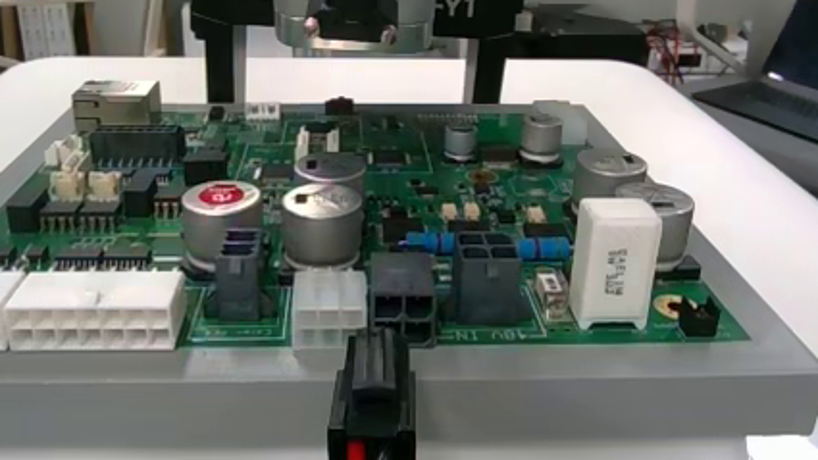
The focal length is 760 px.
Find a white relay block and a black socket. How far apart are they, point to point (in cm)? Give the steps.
White relay block: at (614, 260), depth: about 14.6 cm
Black socket: at (403, 299), depth: about 14.6 cm
Offset in the image plane: about 4.2 cm
Depth offset = 14.6 - 14.6 = 0.0 cm
Total distance = sqrt(offset in the image plane^2 + depth offset^2) = sqrt(4.2^2 + 0.0^2) = 4.2 cm
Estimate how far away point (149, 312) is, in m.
0.14
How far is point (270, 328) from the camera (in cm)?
15.1
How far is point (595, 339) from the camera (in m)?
0.15
